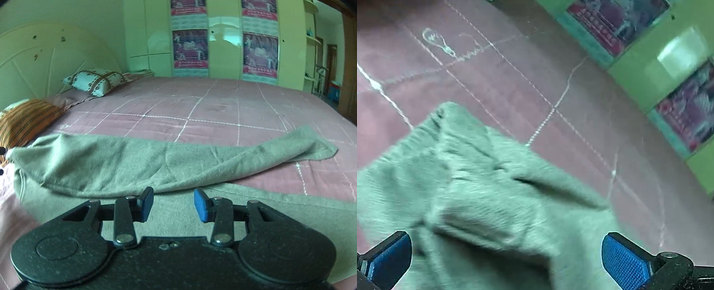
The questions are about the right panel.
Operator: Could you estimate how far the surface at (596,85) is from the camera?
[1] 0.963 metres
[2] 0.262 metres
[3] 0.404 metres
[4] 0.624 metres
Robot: 1
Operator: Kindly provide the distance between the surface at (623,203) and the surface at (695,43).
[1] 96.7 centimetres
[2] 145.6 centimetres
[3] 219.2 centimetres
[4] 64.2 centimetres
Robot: 2
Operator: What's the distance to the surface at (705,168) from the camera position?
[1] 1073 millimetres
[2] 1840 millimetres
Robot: 2
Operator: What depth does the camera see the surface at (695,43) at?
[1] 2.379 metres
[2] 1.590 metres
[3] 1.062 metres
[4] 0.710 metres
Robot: 2
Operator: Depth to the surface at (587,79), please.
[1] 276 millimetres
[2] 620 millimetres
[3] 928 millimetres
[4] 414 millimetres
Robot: 3
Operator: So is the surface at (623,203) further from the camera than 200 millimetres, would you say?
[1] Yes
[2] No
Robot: 1
